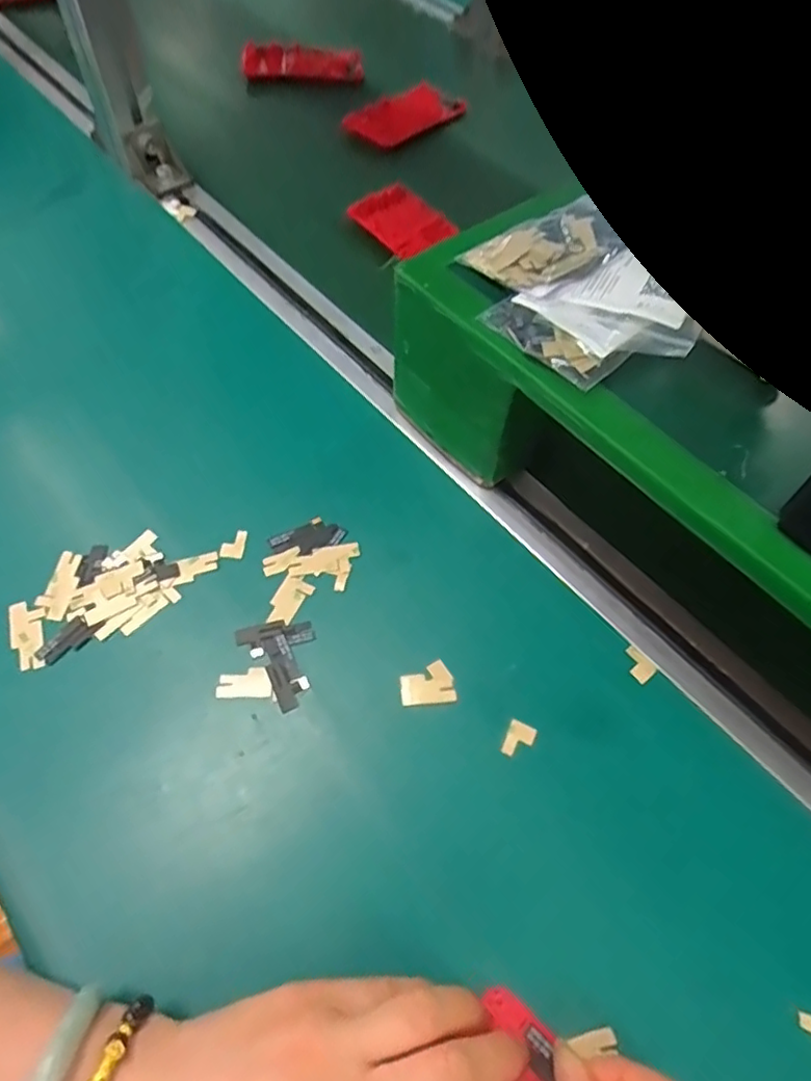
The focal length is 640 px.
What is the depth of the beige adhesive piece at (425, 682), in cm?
33.0
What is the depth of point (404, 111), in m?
0.600
